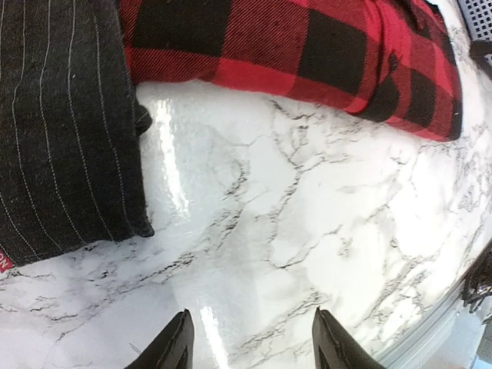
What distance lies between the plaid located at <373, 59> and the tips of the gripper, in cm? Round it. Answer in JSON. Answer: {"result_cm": 15}
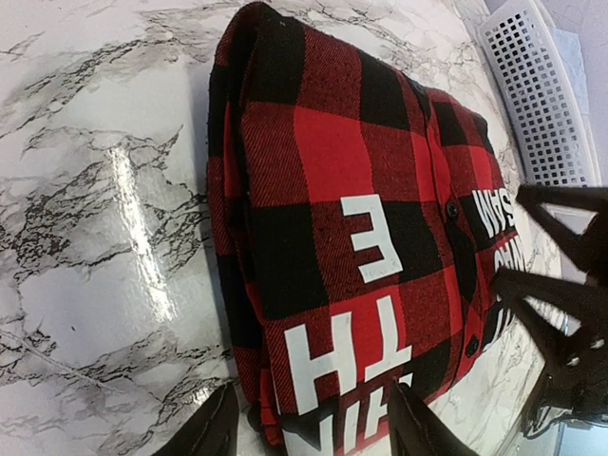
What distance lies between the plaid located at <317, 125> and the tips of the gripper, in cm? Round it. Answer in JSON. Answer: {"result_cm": 10}
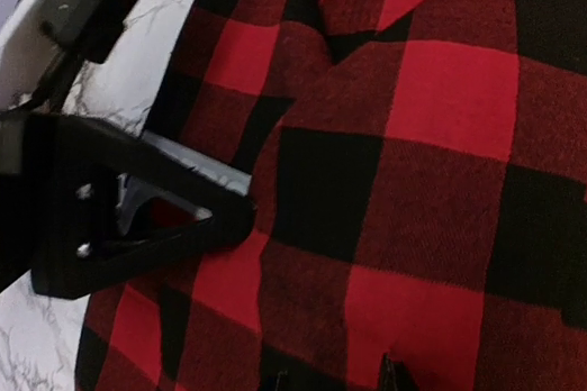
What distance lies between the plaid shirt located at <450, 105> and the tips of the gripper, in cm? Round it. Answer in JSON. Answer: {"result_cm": 9}
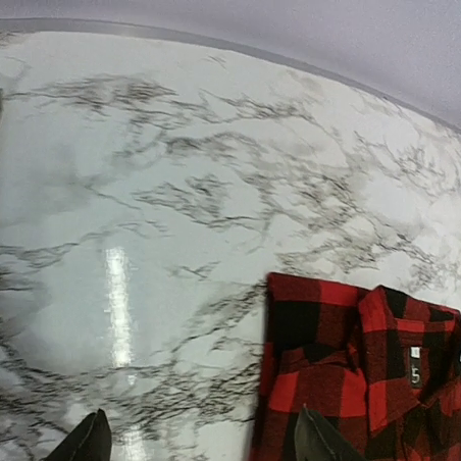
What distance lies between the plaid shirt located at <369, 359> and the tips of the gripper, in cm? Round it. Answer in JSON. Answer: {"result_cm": 18}
